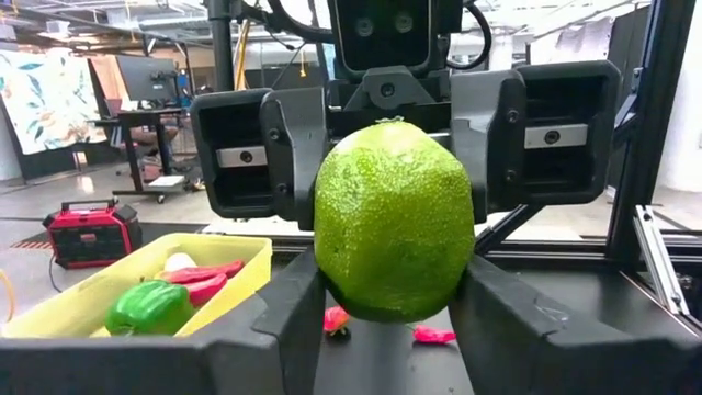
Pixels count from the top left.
Prompt: Compute the norm of the vector from the spot at column 342, row 359 to the red toolbox-looking case at pixel column 93, row 233.
Response: Approx. 2.66 meters

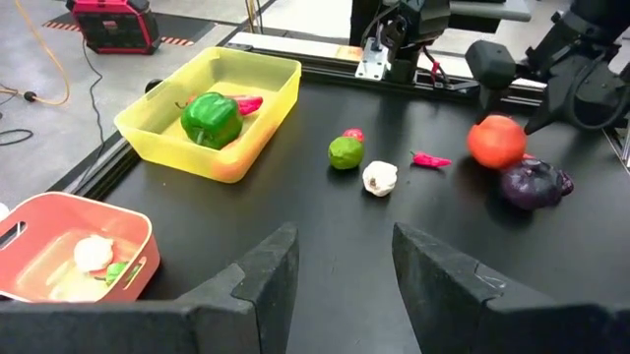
Prompt: Compute the norm of the vector from the spot at column 603, row 145 to the spot at column 530, row 205.
Response: Approx. 0.24 meters

